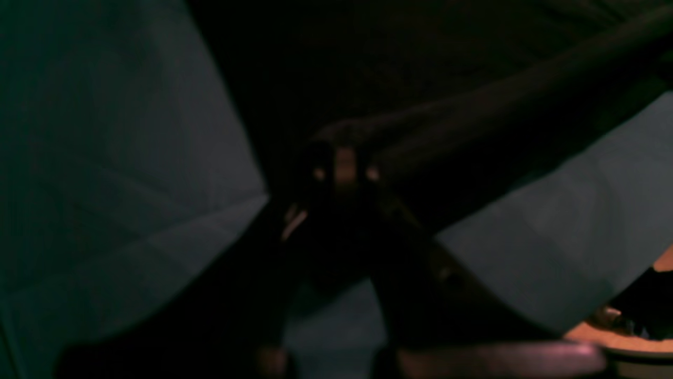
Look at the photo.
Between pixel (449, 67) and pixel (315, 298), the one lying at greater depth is pixel (449, 67).
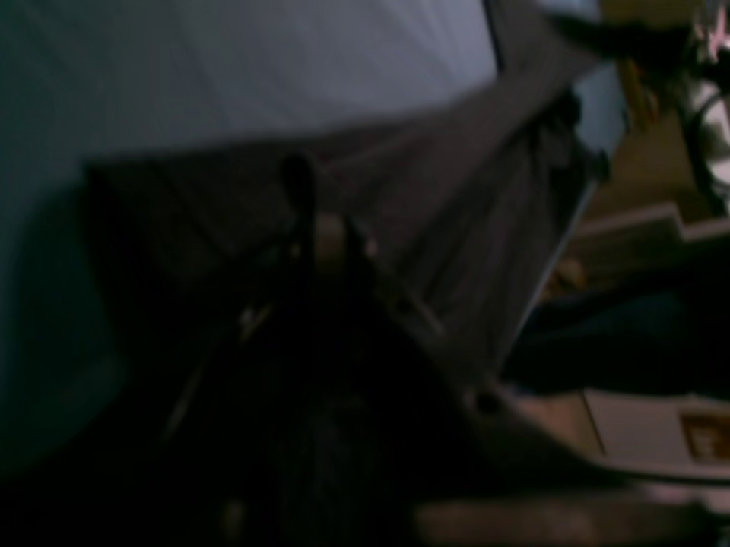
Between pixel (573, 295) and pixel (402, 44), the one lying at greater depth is pixel (573, 295).
